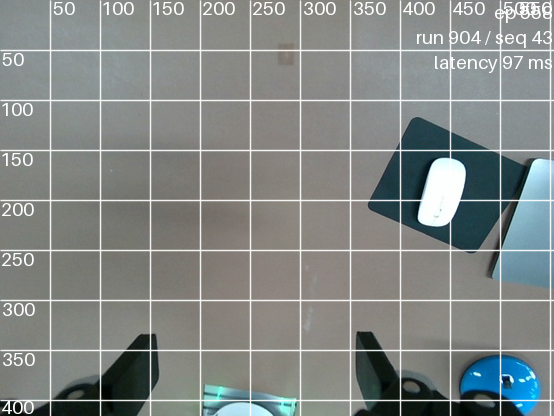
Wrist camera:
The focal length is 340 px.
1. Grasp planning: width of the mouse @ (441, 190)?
0.060 m
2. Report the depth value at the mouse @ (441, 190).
0.522 m
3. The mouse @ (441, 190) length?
0.112 m
